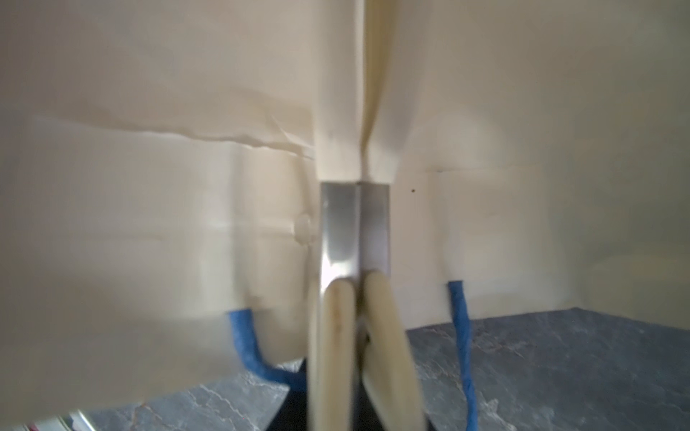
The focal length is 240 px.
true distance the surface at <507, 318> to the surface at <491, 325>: 0.009 meters
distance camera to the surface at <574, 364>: 0.120 meters
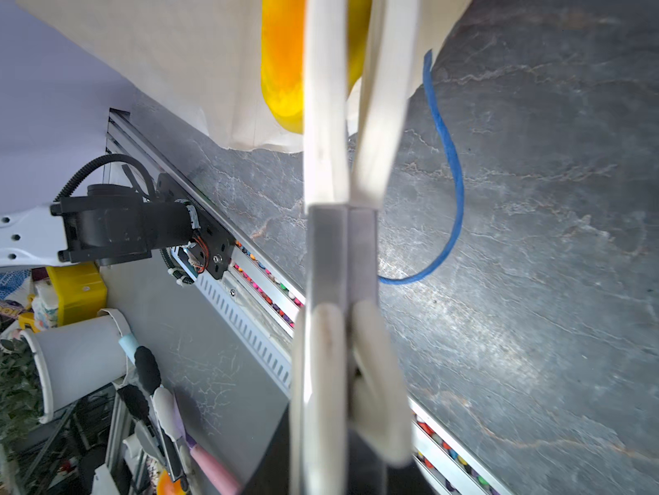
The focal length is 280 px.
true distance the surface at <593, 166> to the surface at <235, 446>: 0.551 meters
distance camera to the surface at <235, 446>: 0.457 meters
